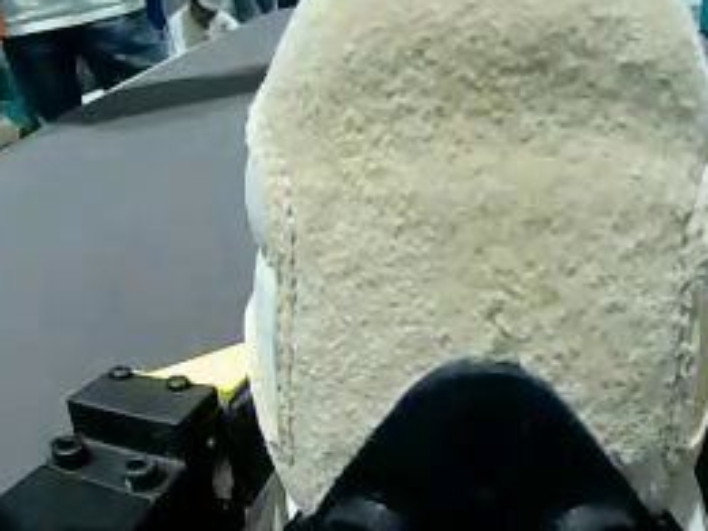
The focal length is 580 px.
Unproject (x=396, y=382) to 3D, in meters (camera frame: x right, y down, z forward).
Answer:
(0.004, 0.014, 0.066)

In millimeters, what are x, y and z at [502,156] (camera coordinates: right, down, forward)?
(16, -12, 60)

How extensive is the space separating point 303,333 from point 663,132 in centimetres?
4.8

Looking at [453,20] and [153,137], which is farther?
[153,137]

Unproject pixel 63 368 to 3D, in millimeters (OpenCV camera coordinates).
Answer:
(-99, 39, 178)

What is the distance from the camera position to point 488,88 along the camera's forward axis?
0.191ft

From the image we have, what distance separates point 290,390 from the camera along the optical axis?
0.07 metres

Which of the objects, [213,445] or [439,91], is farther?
[213,445]

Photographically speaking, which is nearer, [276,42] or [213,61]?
[213,61]

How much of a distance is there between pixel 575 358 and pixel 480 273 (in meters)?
0.01

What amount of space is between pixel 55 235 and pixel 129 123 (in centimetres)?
17.4

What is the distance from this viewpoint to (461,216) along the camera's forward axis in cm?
6.2

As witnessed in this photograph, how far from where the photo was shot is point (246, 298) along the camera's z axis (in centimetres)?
20.7

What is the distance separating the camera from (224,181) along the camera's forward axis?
0.30m

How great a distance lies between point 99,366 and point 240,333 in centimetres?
5.1

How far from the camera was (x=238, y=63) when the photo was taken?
1.813 feet

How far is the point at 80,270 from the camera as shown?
0.23 metres

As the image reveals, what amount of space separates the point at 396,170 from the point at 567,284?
23mm

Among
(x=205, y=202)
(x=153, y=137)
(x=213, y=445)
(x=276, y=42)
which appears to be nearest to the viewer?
(x=213, y=445)

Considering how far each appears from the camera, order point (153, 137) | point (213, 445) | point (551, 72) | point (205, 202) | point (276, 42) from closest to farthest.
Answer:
point (551, 72), point (213, 445), point (205, 202), point (153, 137), point (276, 42)

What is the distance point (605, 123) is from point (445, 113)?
0.059 ft

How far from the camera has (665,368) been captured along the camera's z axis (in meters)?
0.06

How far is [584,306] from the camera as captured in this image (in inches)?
2.38
